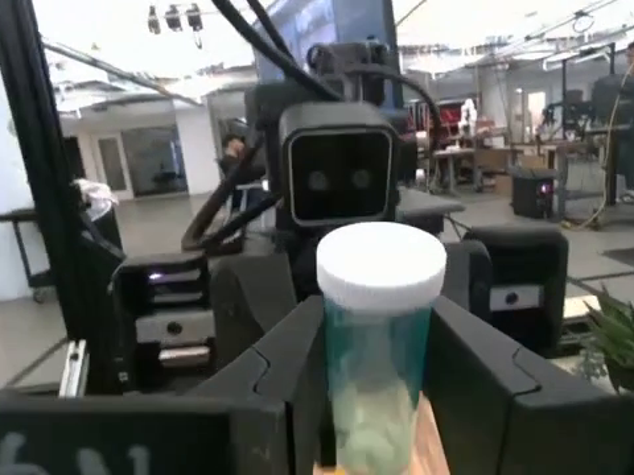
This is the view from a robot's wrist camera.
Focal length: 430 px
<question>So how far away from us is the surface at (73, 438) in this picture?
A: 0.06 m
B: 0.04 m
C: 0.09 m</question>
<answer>B</answer>
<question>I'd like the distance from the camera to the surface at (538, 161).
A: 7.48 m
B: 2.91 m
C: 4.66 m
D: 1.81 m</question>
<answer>C</answer>
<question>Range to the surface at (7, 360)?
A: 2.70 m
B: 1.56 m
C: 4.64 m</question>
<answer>A</answer>
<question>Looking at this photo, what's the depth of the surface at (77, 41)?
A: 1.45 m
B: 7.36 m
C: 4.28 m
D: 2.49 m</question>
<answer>C</answer>
